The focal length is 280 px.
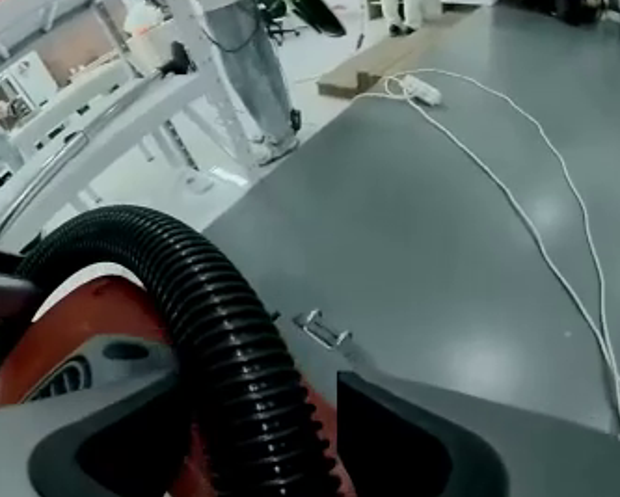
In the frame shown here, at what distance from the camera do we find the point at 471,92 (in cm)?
95.9

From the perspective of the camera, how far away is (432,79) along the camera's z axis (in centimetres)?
107.0

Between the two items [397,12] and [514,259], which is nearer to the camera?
[514,259]

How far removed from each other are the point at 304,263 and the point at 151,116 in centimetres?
51.9

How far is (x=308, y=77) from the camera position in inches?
82.97

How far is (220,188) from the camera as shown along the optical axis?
1.095 m

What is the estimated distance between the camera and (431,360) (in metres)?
0.487

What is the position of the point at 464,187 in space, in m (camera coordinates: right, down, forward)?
(0.411, -0.156, 0.700)

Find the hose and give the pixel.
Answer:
(244,380)

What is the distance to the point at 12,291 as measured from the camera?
12.8 centimetres

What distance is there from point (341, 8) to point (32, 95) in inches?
202.00

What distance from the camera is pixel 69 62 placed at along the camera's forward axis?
3.306 metres

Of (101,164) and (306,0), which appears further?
(306,0)

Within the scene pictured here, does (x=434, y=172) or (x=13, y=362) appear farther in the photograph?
(x=434, y=172)

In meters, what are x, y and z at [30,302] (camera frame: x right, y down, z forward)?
(-0.205, 0.045, 0.147)

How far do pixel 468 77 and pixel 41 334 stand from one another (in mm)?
1488

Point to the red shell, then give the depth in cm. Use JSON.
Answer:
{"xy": [67, 326], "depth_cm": 13.5}

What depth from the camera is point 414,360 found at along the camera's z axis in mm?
494

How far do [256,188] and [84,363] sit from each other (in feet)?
2.665
